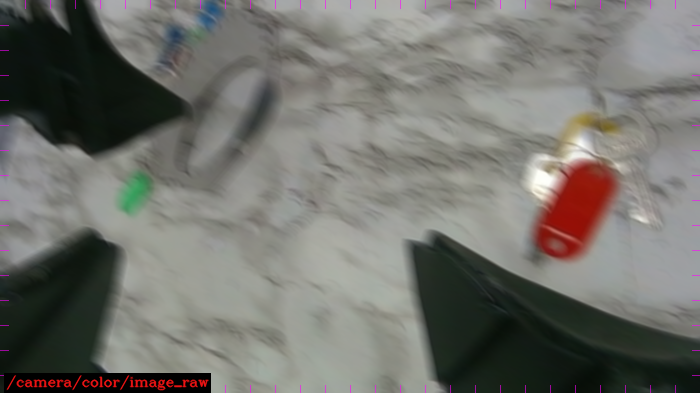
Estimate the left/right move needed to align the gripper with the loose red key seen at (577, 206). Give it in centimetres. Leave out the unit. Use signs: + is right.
14.3
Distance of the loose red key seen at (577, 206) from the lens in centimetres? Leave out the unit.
24.5
